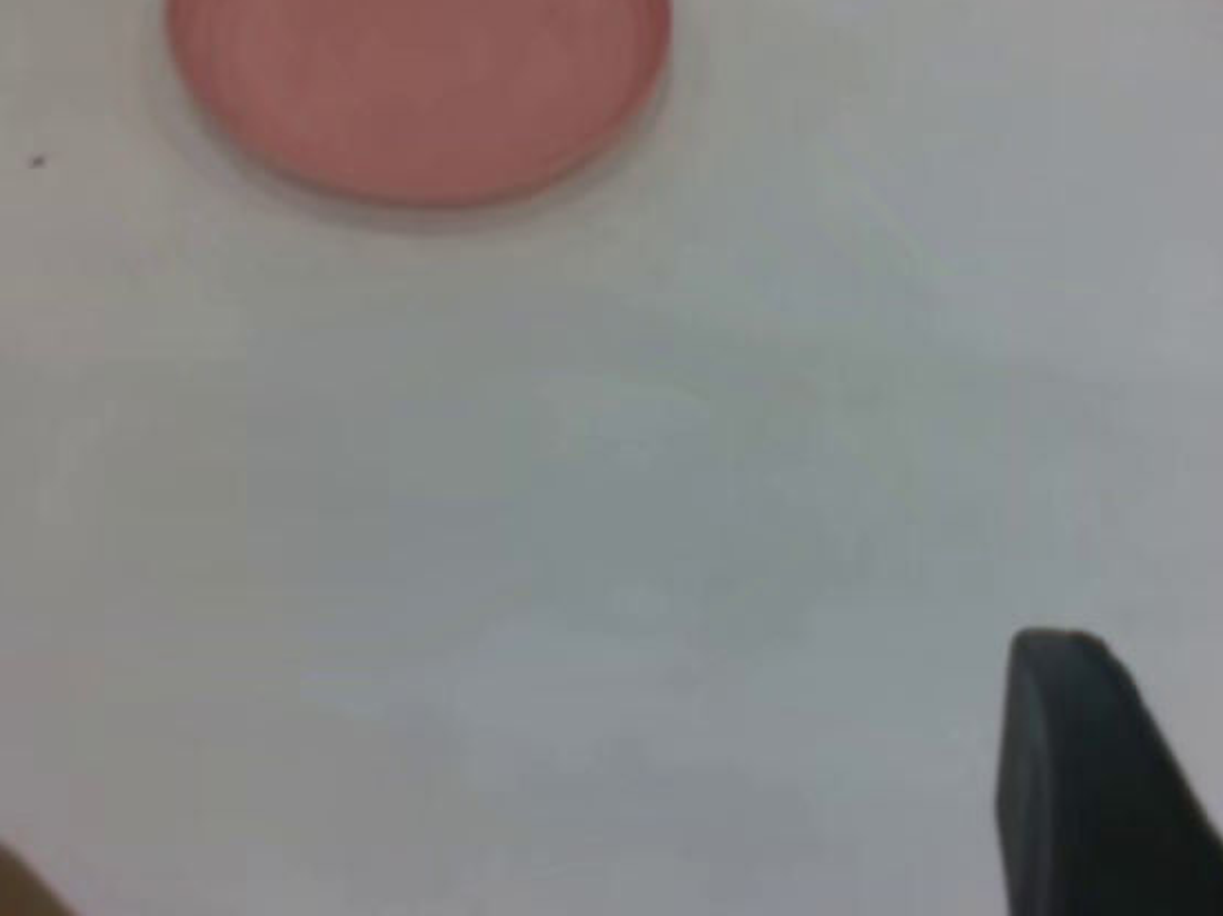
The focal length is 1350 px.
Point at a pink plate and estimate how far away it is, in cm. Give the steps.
Location: (419, 23)
Endpoints: (167, 28), (668, 28)
Span in the image = 668 − 167 = 501 px
Actual span ≈ 20.4 cm
Depth = focal length × actual span / span in the image = 1350 × 20.4 / 501 = 55.0 cm
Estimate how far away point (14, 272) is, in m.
0.502
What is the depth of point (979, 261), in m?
0.534
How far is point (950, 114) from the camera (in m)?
0.574
